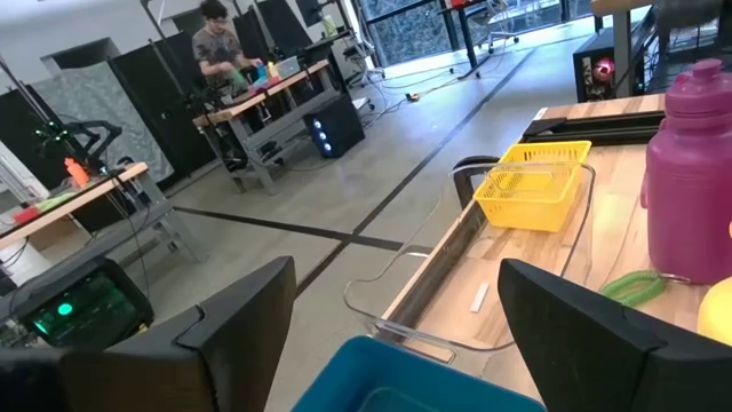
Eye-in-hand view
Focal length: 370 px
**Question:** Gripper needs to go left or right to reach the small yellow bin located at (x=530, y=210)?
**Answer:** right

**Question:** How much lateral travel brings the tool tip in line with the purple bottle?
**Answer:** right: 24.7 cm

**Question:** The purple bottle: still ahead of the fingertips after they advance 40 cm in the direction they face? Return a boolean.
**Answer:** false

**Question:** How distant is the blue tray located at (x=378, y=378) from the gripper fingertips?
**Answer:** 28.8 cm

